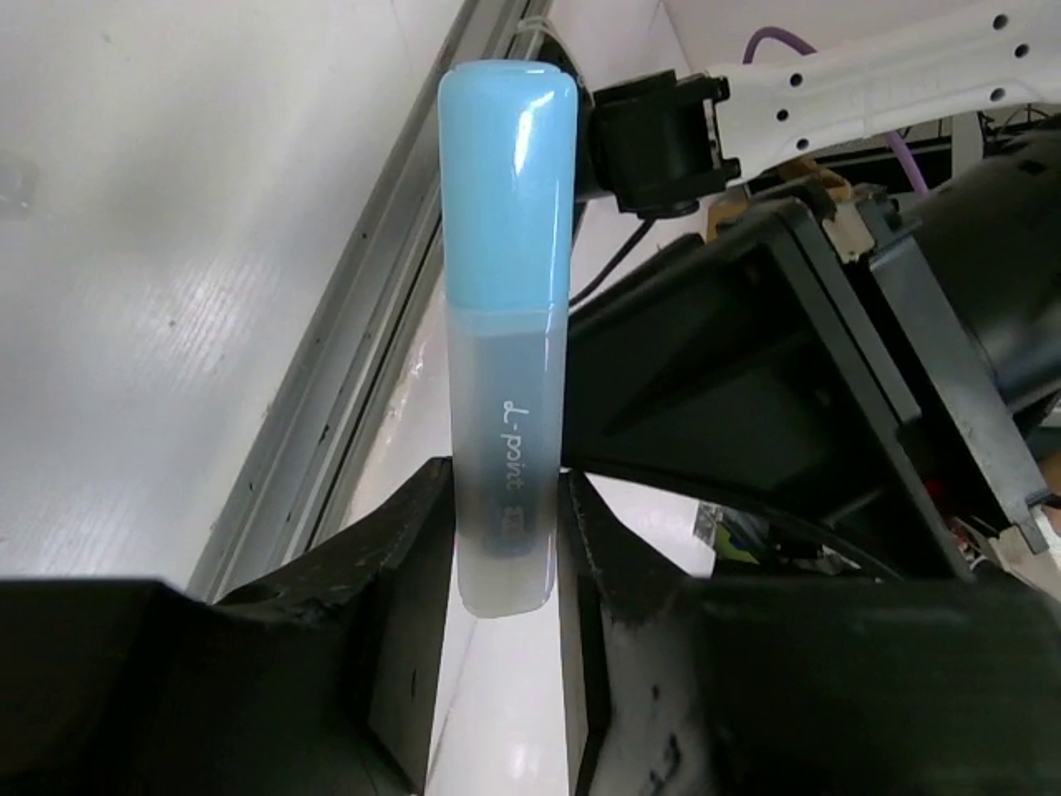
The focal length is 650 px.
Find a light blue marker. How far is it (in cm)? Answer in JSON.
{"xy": [506, 111], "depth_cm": 10.7}
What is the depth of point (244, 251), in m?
0.310
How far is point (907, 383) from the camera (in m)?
0.141
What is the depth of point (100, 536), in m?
0.263
